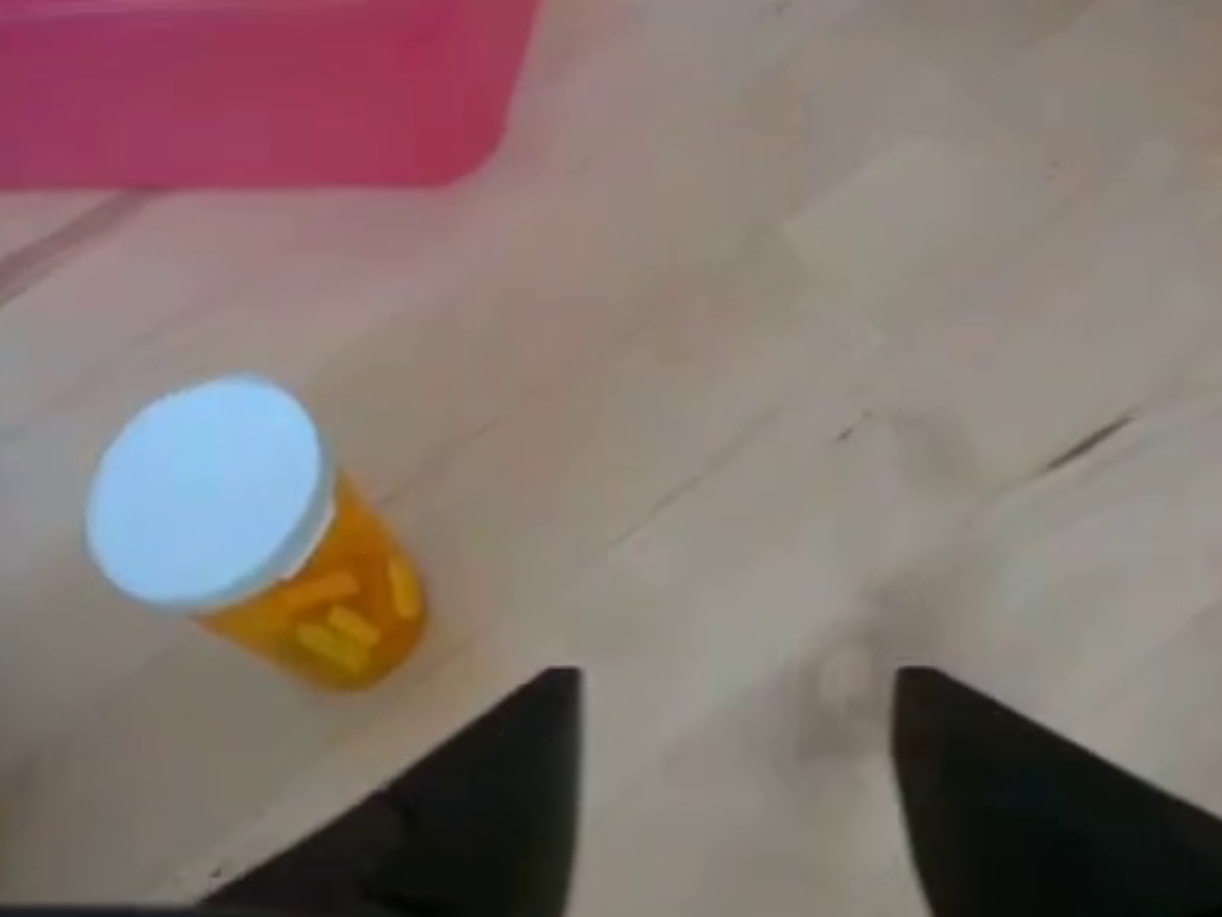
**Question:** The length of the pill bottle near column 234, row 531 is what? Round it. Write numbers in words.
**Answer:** seven centimetres

